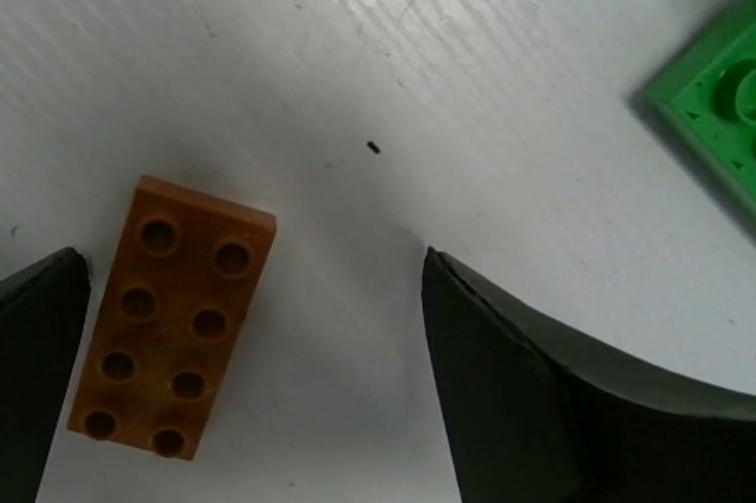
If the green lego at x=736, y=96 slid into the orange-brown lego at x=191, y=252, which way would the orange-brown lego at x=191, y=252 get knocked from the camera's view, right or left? left
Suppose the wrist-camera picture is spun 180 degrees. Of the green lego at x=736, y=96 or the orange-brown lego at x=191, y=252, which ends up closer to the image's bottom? the green lego
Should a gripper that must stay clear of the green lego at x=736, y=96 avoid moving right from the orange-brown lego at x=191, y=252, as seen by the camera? yes
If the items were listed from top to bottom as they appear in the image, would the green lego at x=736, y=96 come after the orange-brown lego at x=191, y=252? no
